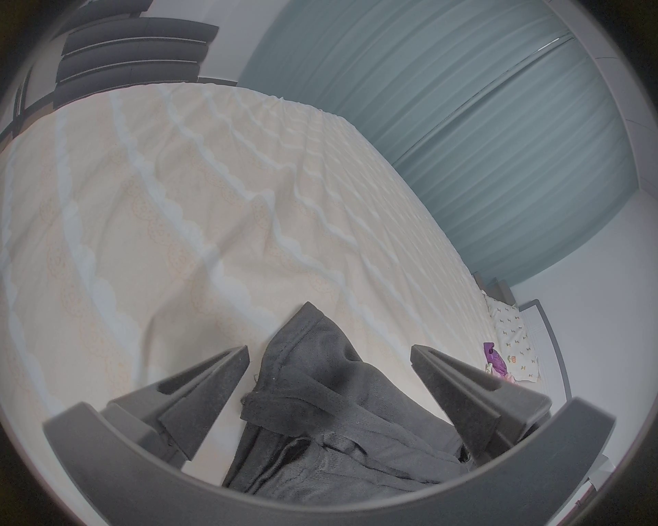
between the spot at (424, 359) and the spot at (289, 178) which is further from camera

the spot at (289, 178)

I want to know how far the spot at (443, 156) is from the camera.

1028 millimeters

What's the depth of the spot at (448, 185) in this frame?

1126 millimeters

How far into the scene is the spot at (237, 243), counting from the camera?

139 millimeters

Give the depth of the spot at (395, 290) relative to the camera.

265 millimeters

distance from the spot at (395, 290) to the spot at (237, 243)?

228 millimeters

